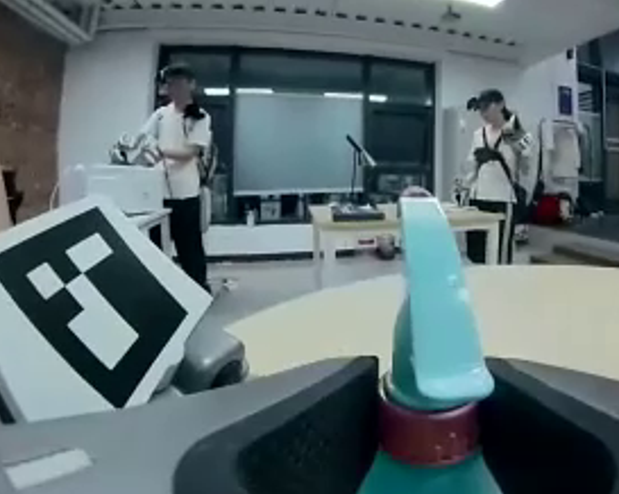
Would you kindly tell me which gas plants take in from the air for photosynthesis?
Plants take in carbon dioxide for photosynthesis.

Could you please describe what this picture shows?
A gripper's dark jaws are around a teal object with a reddish band, in a room with tables and two people wearing caps and white tops in the background.

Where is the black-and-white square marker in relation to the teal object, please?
To its left

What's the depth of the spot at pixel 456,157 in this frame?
3.65 m

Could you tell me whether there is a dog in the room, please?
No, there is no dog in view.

